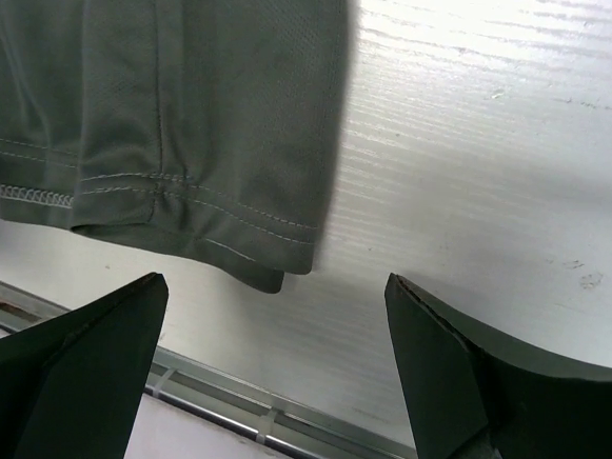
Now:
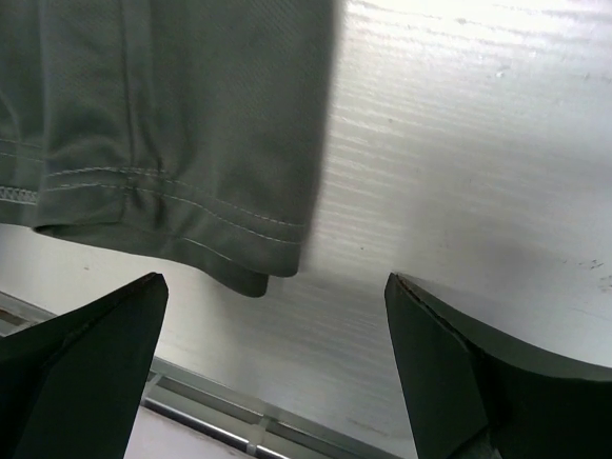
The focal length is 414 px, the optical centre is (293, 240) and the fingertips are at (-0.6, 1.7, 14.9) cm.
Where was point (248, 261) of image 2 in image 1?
[266, 260]
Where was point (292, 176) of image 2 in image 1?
[309, 183]
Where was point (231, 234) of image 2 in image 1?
[251, 235]
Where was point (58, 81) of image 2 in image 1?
[97, 95]
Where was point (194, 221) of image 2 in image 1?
[216, 223]
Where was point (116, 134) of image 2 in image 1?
[147, 143]
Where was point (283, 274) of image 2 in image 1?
[299, 272]
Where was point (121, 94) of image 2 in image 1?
[153, 107]
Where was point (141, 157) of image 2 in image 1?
[169, 164]
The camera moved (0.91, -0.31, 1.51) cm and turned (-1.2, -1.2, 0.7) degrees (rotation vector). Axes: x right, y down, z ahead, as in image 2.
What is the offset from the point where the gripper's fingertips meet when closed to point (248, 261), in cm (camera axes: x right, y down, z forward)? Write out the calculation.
Match in image 1: (266, 260)
Lens distortion: small
With the camera's turn undone = (266, 260) rotated by (1.2, 1.2, -0.7) degrees = (275, 252)
Parallax in x = 275 - 248 = 27 px
Pixels from centre = 275 - 293 = -18 px
Depth = (focal length * move right - pixels from centre * move ahead) / parallax = (414 * 0.91 - (-18) * 1.51) / 27 = (376.74 - (-27.18)) / 27 = 403.92 / 27 = 15.0 cm
Right of the camera = (x - centre x) * depth / focal length = (248 - 293) * 15.0 / 414 = -1.6 cm
Down from the camera = (y - centre y) * depth / focal length = (261 - 240) * 15.0 / 414 = 0.8 cm
Offset = (right, down, depth) - fingertips = (-1.6, 0.8, 15.0) - (-0.6, 1.7, 14.9) = (-1.0, -0.9, 0.1) cm
Between the fingers? maybe
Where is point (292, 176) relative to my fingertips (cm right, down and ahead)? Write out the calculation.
Match in image 1: (309, 183)
Lens distortion: small
With the camera's turn undone = (309, 183) rotated by (1.2, 1.2, -0.7) degrees = (317, 174)
Parallax in x = 317 - 292 = 25 px
Pixels from centre = 317 - 293 = 24 px
Depth = (focal length * move right - pixels from centre * move ahead) / parallax = (414 * 0.91 - 24 * 1.51) / 25 = (376.74 - 36.24) / 25 = 340.5 / 25 = 13.6 cm
Right of the camera = (x - centre x) * depth / focal length = (292 - 293) * 13.6 / 414 = 0.0 cm
Down from the camera = (y - centre y) * depth / focal length = (176 - 240) * 13.6 / 414 = -2.1 cm
Offset = (right, down, depth) - fingertips = (0.0, -2.1, 13.6) - (-0.6, 1.7, 14.9) = (0.6, -3.8, -1.3) cm
Between the fingers? no
